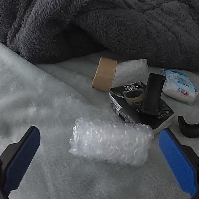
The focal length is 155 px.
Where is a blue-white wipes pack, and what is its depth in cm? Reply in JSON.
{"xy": [180, 87], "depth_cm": 19.9}
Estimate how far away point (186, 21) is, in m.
0.28
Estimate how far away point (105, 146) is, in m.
0.11
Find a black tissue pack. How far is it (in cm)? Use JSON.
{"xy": [140, 105], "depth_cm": 17.3}
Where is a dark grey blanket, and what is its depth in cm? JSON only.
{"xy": [125, 19], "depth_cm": 21.5}
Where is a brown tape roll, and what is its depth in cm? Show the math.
Pixel: (105, 77)
Edges: (99, 90), (110, 59)
Apparent span = sqrt((110 - 99)^2 + (90 - 59)^2) = 33 px
Physical span ≈ 4.1 cm
Distance = focal length * physical span / apparent span = 155 * 4.1 / 33 = 19.3 cm
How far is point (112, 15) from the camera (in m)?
0.20
